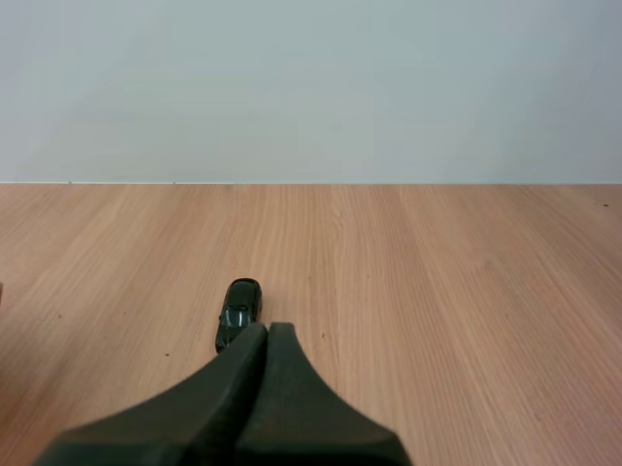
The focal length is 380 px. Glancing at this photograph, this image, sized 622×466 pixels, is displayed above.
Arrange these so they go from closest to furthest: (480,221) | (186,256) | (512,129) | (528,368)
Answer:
(528,368), (186,256), (480,221), (512,129)

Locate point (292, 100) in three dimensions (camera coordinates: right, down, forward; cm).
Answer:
(-2.1, -15.1, 43.1)

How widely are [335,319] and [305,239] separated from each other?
111 mm

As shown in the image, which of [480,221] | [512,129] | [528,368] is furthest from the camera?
[512,129]

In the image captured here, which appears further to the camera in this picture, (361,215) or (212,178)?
(212,178)

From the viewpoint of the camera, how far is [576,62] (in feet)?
1.344

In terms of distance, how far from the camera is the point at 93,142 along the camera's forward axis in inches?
18.16

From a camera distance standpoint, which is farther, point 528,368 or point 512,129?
point 512,129

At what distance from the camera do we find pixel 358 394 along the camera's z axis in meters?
0.243

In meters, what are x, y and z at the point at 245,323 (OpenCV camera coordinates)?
(-0.047, 0.065, 0.270)

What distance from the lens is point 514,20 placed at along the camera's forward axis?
15.21 inches

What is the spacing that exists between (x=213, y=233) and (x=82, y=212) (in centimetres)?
16.5

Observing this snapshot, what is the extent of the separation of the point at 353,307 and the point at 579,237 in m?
0.263

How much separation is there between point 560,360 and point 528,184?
11.42 inches

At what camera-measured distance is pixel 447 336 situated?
282mm

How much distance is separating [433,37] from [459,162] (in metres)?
0.150

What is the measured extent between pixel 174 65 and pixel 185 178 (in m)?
0.137

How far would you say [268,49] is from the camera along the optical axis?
15.78 inches

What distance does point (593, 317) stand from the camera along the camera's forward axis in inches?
11.69

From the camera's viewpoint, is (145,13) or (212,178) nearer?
(145,13)

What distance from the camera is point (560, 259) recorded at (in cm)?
35.7

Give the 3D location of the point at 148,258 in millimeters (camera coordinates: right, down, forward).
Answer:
(-155, 25, 361)

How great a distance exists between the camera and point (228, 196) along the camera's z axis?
1.516 ft
